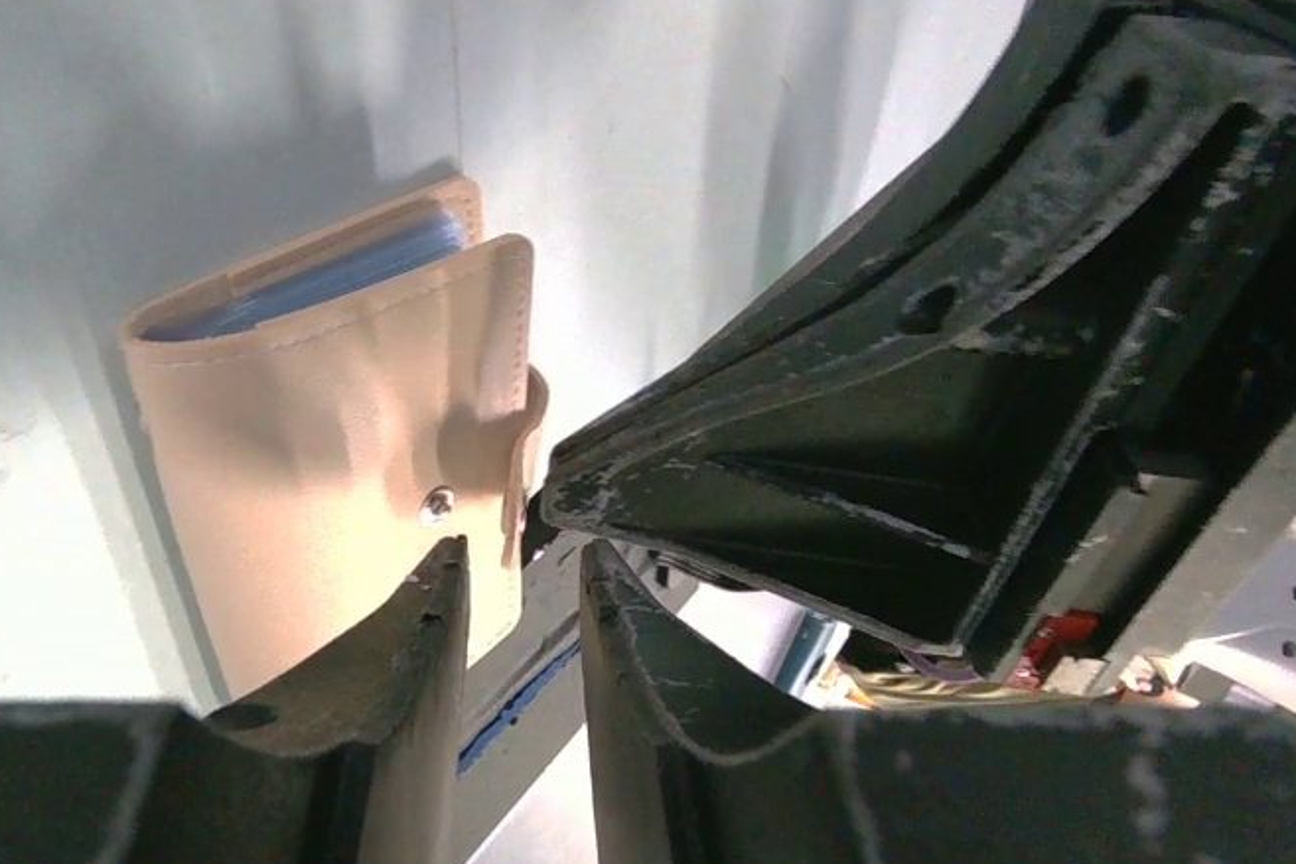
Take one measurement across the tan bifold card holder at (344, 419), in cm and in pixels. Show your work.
Actual size ~ 7.7 cm
Edge pixels: (169, 502), (547, 397)
Apparent size = sqrt((547 - 169)**2 + (502 - 397)**2) = 392 px
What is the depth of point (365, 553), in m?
0.16
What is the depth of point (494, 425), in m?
0.17
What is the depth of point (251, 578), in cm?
14.9
